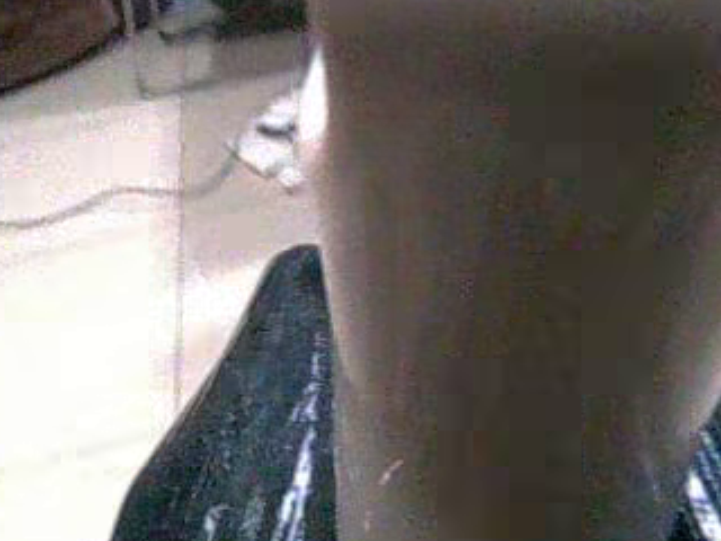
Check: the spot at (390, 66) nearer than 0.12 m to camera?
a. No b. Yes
b
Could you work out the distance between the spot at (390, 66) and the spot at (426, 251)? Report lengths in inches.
0.5 in.
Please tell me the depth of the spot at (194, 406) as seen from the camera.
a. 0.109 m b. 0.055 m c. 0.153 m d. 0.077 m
d
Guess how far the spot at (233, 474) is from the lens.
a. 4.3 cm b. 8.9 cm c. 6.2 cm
c
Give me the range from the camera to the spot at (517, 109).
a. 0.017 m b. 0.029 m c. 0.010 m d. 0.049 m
d
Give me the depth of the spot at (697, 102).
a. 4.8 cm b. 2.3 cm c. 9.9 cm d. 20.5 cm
a
